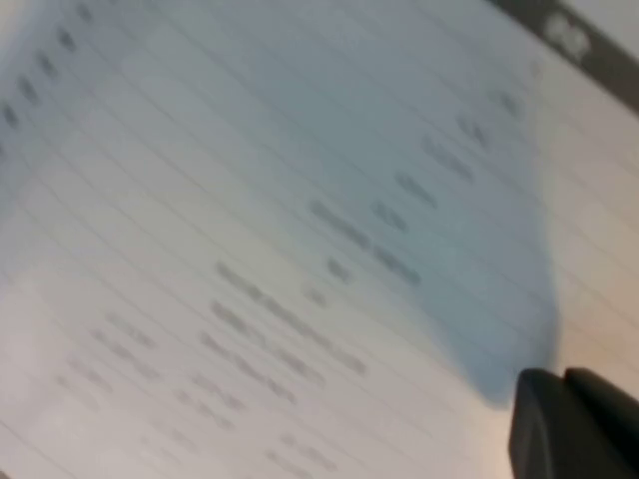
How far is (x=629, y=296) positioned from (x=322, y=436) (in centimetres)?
7.6

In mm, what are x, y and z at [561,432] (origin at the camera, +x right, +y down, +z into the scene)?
(36, 27, 91)

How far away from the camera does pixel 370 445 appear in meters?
0.148

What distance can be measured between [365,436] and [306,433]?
15mm

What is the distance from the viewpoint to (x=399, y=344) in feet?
0.455

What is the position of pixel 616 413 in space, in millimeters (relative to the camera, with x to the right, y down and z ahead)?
(47, 25, 96)

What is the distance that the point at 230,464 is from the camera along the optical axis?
0.520 feet

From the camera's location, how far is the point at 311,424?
0.491 feet

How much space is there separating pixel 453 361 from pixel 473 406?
0.012m

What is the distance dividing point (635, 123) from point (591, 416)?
0.058 meters

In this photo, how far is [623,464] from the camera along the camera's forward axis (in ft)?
0.275

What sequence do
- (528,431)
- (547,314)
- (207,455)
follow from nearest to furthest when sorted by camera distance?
(528,431) < (547,314) < (207,455)

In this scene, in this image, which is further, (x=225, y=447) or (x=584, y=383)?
(x=225, y=447)

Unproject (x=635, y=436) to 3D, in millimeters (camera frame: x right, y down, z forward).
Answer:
(47, 27, 91)

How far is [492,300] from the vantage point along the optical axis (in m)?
0.132

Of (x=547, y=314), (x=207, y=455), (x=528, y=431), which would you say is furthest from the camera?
(x=207, y=455)

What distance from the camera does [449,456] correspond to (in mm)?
144

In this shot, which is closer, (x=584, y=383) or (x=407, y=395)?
(x=584, y=383)

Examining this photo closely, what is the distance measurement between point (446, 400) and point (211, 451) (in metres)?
0.063

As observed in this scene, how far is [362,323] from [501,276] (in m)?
0.032

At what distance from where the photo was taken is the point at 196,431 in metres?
0.158

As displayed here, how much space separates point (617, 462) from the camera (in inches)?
3.31
